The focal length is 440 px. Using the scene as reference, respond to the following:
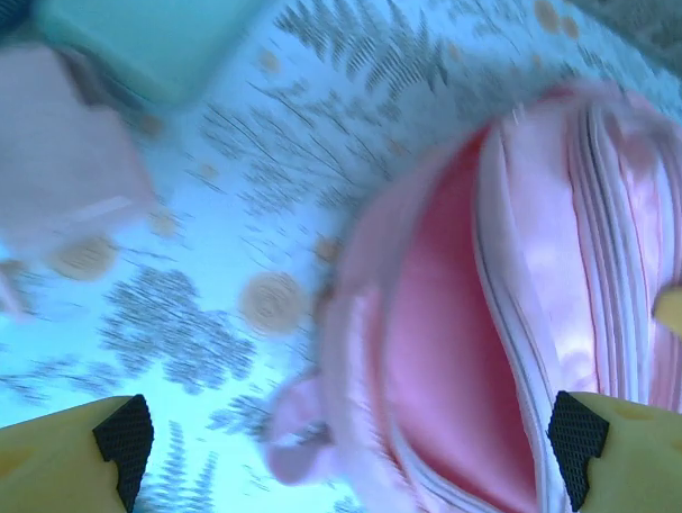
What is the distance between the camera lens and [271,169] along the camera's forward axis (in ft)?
0.932

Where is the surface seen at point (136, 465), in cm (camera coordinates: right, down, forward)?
(-4.2, 4.3, 8.9)

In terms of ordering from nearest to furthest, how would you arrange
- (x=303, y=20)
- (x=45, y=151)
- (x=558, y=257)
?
(x=45, y=151), (x=558, y=257), (x=303, y=20)

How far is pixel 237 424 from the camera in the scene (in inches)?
9.84

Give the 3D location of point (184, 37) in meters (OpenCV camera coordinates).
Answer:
(-0.080, -0.113, 0.223)

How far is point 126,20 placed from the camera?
20.9 centimetres

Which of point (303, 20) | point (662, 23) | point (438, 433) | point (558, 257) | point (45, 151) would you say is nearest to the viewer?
point (45, 151)

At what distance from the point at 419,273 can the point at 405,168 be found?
0.126 metres

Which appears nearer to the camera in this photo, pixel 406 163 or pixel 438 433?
pixel 438 433

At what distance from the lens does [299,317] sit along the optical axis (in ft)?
0.910

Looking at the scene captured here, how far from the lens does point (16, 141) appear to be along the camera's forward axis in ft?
0.565

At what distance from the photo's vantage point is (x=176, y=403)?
0.236m

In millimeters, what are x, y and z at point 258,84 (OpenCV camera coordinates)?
(-54, -114, 289)

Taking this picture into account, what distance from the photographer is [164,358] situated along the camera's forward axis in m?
0.237

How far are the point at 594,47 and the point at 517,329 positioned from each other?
47.1 centimetres

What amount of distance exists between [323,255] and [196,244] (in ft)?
0.269

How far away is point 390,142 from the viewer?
335 millimetres

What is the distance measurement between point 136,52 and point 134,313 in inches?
5.19

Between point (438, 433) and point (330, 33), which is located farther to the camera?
point (330, 33)

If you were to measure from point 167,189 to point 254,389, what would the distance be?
127 millimetres

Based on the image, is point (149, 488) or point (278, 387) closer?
point (149, 488)

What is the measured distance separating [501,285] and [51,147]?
7.81 inches

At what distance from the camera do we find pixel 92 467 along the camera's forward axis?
7.5 centimetres
